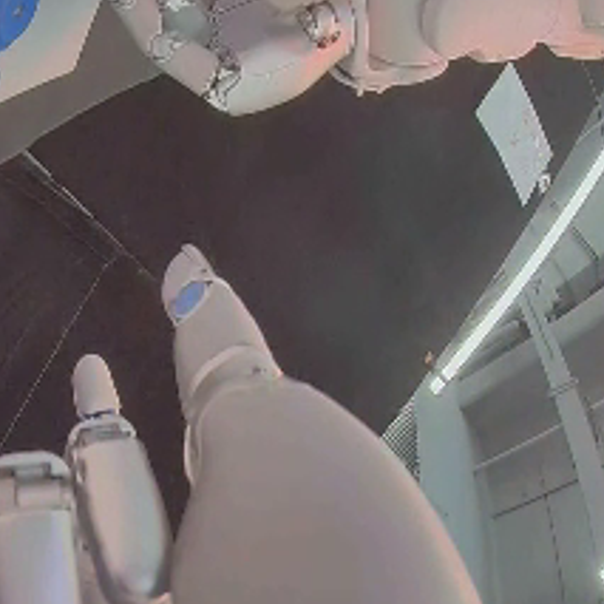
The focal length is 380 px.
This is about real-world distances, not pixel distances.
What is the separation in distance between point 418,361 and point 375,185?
455mm

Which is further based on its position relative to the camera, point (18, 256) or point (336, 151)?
point (336, 151)

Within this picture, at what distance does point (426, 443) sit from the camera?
2.305 m

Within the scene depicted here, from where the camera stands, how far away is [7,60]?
0.211 metres

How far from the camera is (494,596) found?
7.334ft

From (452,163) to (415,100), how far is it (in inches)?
6.85

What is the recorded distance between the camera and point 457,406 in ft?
10.074

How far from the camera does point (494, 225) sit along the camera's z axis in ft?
3.751

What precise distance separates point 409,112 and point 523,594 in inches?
99.84

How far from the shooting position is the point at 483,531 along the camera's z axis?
2.534 metres

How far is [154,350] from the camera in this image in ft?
2.827

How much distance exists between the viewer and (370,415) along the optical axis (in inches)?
46.72

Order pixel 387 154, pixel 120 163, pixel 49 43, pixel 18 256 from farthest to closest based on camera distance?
pixel 387 154 > pixel 120 163 > pixel 18 256 > pixel 49 43

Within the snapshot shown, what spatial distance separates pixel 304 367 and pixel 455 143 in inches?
26.40

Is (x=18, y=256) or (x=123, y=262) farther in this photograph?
(x=123, y=262)

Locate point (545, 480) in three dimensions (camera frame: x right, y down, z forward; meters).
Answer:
(1.853, 0.910, 2.454)

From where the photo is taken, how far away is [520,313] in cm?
301.4

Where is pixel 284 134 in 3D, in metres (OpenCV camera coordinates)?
(-0.031, -0.332, 0.940)

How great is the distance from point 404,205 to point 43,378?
952 mm

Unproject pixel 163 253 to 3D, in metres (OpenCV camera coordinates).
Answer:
(-0.342, -0.106, 0.924)

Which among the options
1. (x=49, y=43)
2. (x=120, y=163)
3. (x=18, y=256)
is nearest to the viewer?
(x=49, y=43)

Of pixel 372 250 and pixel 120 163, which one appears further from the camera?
pixel 372 250

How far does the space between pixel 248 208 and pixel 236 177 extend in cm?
6.9
